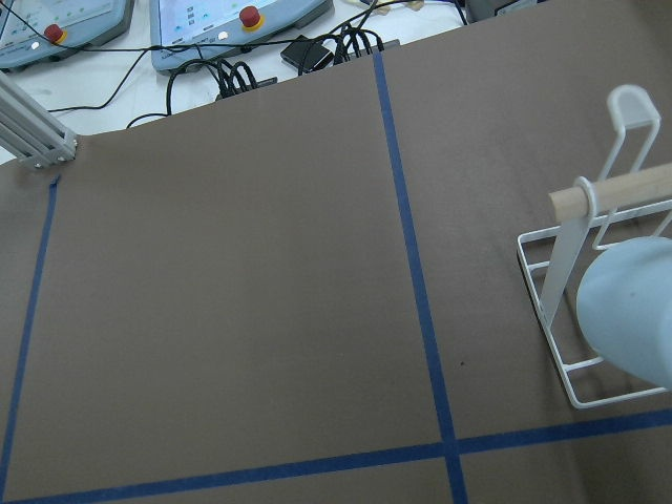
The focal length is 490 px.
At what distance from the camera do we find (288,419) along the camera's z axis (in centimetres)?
38.3

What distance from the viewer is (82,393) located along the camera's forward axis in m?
0.446

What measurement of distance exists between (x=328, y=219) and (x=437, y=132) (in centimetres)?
13.3

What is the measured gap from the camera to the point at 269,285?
0.440 meters

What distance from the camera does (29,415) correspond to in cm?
45.1

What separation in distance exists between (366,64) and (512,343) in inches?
12.93

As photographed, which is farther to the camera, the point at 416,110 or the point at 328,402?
the point at 416,110

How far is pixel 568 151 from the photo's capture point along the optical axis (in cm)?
41.4

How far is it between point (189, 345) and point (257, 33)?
48.4 cm

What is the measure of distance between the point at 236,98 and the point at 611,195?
0.444 meters

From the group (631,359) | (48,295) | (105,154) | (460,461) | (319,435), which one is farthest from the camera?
(105,154)

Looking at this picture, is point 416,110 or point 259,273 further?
point 416,110

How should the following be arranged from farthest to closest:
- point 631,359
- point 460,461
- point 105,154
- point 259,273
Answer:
point 105,154 → point 259,273 → point 460,461 → point 631,359

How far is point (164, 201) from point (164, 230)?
0.037 meters

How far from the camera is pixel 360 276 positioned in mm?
418

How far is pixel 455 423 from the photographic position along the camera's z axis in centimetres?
34.9

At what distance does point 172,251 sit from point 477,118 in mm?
323

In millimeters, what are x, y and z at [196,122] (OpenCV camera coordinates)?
(-161, -147, 556)

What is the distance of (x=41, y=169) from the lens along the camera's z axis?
0.591 m

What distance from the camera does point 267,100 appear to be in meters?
0.540

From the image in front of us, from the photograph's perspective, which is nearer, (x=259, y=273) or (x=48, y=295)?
(x=259, y=273)

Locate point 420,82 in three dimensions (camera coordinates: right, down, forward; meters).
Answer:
(0.084, -0.170, 0.491)

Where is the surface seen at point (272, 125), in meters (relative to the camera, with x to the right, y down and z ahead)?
(-0.070, -0.134, 0.521)
